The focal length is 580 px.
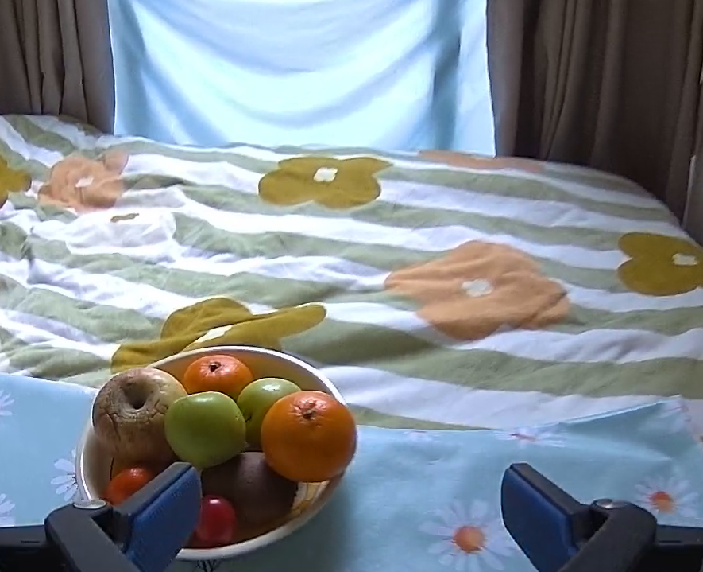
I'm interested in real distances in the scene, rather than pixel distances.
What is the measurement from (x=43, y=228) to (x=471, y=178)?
0.925m

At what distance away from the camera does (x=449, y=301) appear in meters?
0.896

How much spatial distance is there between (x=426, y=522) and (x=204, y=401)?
0.170 m

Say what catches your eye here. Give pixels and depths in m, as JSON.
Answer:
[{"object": "light blue daisy-print cloth", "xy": [418, 480], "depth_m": 0.408}, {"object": "brown kiwi", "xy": [250, 484], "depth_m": 0.362}]

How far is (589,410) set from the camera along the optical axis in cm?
68.3

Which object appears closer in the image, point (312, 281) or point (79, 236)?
point (312, 281)

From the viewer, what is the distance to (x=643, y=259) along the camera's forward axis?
994 millimetres

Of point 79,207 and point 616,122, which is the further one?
point 616,122

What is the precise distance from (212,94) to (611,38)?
111.8cm

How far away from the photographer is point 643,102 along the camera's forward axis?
1.342 metres

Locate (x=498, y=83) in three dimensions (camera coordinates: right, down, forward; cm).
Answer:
(38.2, -53.1, 145.8)

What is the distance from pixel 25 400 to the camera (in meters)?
0.477

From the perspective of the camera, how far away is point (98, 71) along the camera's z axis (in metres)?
1.597

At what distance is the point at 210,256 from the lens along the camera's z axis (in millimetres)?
1046

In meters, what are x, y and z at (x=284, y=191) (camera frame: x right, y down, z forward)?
(-0.137, -0.197, 1.217)

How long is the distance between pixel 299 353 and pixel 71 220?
2.324ft

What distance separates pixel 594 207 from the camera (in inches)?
46.48

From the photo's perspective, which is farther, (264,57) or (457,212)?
(264,57)
